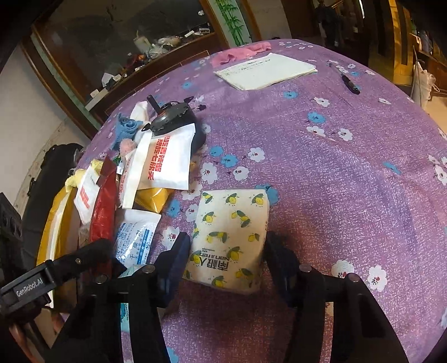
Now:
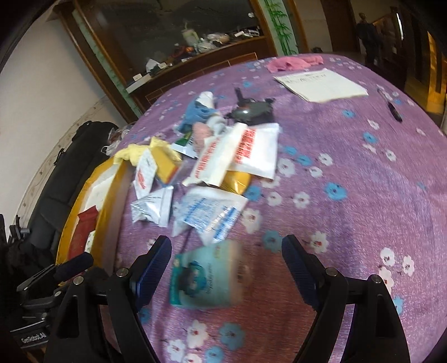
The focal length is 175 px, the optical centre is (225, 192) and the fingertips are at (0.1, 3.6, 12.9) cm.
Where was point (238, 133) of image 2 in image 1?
[146, 146]
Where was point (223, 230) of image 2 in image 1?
[142, 256]
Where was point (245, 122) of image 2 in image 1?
[158, 131]
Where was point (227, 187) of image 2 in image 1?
[148, 206]
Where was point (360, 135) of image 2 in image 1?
[304, 116]
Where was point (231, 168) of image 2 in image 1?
[145, 186]
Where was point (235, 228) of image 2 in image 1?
[156, 250]
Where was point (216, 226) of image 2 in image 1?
[135, 253]
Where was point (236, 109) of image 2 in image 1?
[155, 118]
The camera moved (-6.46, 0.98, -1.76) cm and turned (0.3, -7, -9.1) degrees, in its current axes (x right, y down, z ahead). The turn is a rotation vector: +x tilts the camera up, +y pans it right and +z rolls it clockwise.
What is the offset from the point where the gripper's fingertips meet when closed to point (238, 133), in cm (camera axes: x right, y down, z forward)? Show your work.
Same point in image 1: (146, 146)
Lens distortion: too large to triangulate
Estimated depth ≈ 18.4 cm
Right of the camera ≈ 1.4 cm
Down from the camera ≈ -6.5 cm
Offset = (right, down, depth) - fingertips = (1.4, -6.5, 18.4) - (0.1, 3.6, 12.9) = (1.3, -10.1, 5.5) cm
Between the fingers? no
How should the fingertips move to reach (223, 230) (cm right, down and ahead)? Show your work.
Same point in image 1: (142, 256)
Lens distortion: too large to triangulate
Estimated depth ≈ 17.2 cm
Right of the camera = (x - centre x) × depth / focal length = (223 - 225) × 17.2 / 175 = -0.2 cm
Down from the camera = (y - centre y) × depth / focal length = (230 - 192) × 17.2 / 175 = 3.7 cm
Offset = (right, down, depth) - fingertips = (-0.2, 3.7, 17.2) - (0.1, 3.6, 12.9) = (-0.3, 0.1, 4.3) cm
Between the fingers? no
